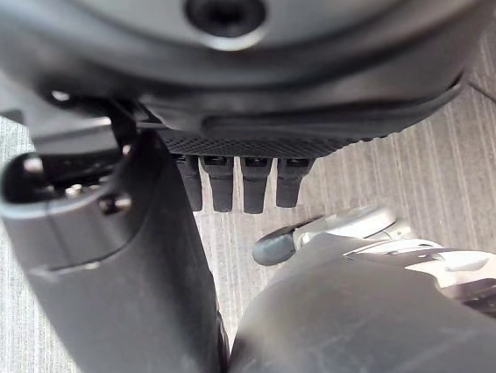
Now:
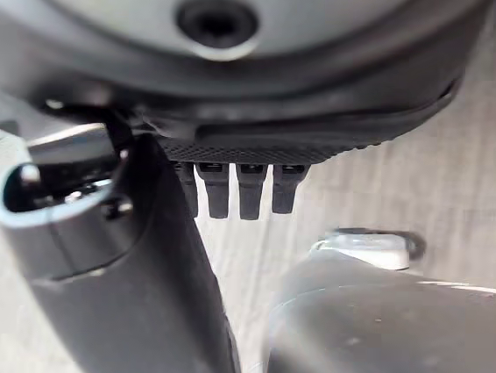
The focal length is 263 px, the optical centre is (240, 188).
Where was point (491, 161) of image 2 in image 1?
[367, 154]
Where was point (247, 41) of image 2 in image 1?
moved
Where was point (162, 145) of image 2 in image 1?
on the gripper
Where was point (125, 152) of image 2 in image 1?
on the gripper
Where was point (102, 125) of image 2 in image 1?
moved
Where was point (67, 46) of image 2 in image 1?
moved
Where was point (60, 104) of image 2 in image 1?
moved
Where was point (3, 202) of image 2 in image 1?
on the gripper
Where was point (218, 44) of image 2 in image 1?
moved
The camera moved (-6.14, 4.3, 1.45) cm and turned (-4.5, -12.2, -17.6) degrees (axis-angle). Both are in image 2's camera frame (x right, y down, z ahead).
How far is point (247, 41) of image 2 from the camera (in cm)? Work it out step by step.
Match in image 1: it moved, so can't triangulate
Estimated depth ≈ 4.9 cm
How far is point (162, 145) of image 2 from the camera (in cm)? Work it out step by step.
Match in image 1: it moves with the camera, so can't triangulate
Estimated depth ≈ 7.7 cm
